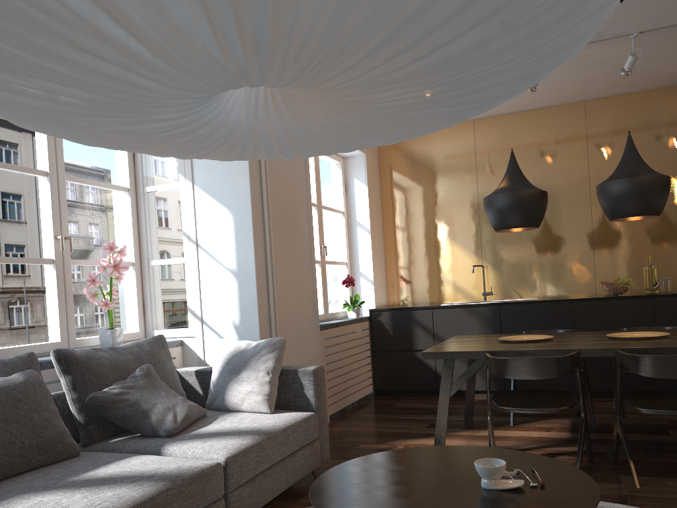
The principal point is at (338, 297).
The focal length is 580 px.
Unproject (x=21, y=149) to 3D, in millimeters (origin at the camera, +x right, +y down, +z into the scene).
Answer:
(-25313, -11826, 46684)

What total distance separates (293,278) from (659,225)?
3.56 meters

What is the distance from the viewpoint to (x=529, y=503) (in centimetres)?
157

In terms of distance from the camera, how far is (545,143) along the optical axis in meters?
5.85

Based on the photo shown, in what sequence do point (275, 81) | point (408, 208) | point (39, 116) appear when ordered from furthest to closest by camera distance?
point (408, 208) → point (39, 116) → point (275, 81)

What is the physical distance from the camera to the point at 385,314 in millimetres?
5803

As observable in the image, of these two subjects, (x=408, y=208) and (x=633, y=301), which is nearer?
(x=633, y=301)

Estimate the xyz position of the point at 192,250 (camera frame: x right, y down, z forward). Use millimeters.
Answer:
(-1020, -332, 4072)

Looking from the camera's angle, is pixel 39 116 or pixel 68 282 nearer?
pixel 39 116

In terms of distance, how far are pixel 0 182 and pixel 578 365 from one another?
51.8 metres

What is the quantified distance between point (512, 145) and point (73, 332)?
177 inches

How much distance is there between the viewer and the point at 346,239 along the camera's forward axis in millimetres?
6098

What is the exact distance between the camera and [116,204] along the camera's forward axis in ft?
76.1

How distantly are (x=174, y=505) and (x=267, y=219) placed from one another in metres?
2.29

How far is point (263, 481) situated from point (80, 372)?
1.06 meters

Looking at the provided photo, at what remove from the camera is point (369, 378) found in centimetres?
584

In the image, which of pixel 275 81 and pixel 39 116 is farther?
pixel 39 116

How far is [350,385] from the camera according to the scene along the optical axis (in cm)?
532

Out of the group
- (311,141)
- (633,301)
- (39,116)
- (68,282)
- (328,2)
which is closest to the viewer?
(328,2)

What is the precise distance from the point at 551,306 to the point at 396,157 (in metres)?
2.39

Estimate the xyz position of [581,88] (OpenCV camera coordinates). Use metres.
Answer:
(2.21, -1.91, 5.32)

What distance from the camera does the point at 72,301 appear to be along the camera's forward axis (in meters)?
3.65

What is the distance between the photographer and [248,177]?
12.8 ft
